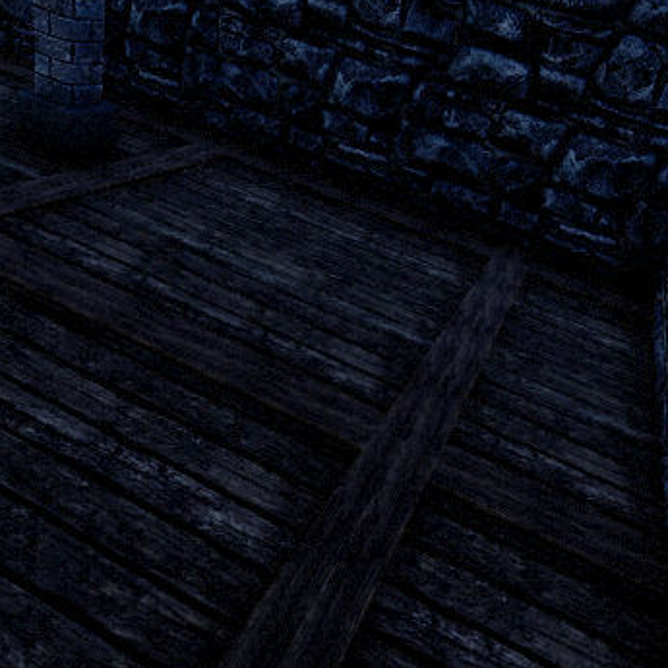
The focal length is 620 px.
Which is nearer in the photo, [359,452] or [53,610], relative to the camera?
[53,610]

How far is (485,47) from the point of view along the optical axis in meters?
5.35

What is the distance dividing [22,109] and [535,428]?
4.45 meters

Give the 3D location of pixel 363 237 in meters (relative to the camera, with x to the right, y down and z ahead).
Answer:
(0.23, -0.78, 5.04)

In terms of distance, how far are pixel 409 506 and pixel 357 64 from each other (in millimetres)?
4527

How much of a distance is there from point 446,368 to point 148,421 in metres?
1.68

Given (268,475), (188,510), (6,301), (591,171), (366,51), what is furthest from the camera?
(366,51)

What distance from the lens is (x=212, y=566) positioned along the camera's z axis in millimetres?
2078

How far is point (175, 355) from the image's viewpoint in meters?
3.00

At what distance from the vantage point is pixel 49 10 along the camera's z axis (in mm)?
4512

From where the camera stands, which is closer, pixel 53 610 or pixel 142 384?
pixel 53 610

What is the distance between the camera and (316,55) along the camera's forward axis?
5.90m

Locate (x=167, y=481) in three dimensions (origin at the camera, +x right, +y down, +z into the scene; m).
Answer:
(-0.64, 0.56, 2.35)

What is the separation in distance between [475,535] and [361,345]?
1.39 metres

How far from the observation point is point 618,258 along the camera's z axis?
547 centimetres

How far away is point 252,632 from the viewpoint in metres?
1.88

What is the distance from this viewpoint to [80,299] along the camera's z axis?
10.6 ft

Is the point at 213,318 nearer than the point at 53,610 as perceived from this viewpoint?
No

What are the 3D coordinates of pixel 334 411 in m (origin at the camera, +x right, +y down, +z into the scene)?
(0.00, 0.37, 2.92)

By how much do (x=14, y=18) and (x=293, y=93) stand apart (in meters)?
3.56

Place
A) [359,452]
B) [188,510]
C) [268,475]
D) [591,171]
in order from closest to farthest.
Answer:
[188,510], [268,475], [359,452], [591,171]

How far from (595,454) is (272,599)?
1.98 meters

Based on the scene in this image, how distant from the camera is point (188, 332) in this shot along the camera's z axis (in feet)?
10.5
